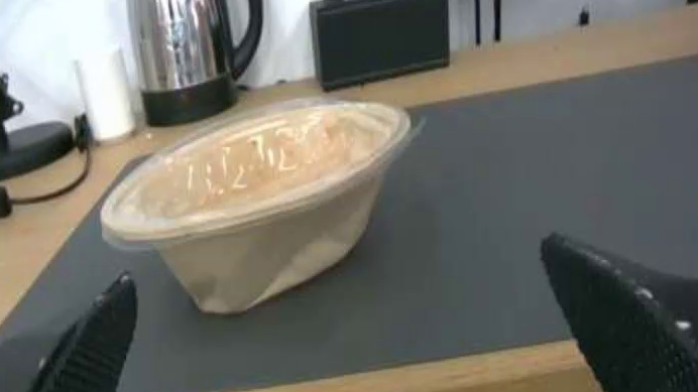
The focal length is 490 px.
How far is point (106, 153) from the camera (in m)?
0.705
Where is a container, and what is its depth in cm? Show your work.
Position in the image: (280, 218)
Edge pixels: (159, 252), (409, 127)
Apparent span = sqrt((409 - 159)^2 + (252 - 127)^2) = 280 px
Real span: about 16.3 cm
Distance = focal length * real span / apparent span = 490 * 16.3 / 280 = 28.5 cm
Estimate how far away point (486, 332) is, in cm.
25.9
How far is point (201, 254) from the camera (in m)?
0.275
